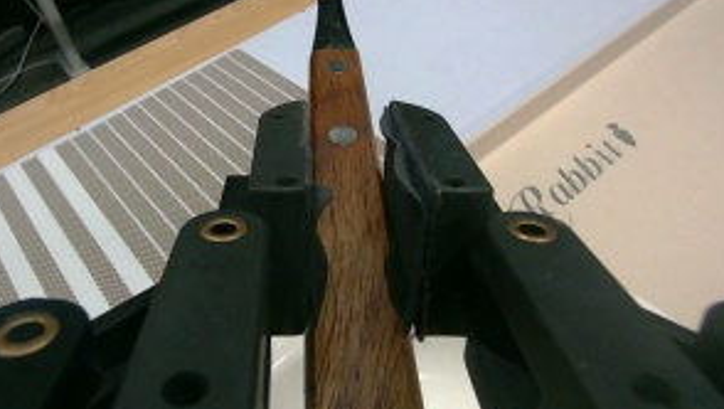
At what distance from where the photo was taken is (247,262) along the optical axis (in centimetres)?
6.9

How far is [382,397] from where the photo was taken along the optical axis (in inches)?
3.15

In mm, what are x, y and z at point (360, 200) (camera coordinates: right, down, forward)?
(-1, -1, 103)

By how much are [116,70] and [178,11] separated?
1546 mm

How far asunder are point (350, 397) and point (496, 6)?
0.396m

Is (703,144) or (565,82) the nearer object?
(703,144)

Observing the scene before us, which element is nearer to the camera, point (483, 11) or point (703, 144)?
point (703, 144)

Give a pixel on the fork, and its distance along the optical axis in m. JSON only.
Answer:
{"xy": [333, 109], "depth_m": 0.133}

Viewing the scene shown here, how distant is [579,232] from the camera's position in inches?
10.34

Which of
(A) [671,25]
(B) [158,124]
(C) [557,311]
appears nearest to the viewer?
(C) [557,311]

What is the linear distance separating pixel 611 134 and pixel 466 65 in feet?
0.345

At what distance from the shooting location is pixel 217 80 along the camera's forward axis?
0.373 metres

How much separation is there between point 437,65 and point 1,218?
0.291m

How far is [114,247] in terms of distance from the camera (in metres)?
0.274

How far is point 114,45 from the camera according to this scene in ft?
5.413

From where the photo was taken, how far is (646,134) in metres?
0.306

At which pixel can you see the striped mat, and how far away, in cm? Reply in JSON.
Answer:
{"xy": [40, 232], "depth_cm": 28.3}

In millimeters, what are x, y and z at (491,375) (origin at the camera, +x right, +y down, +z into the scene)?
(18, 24, 79)

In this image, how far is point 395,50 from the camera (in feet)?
1.255
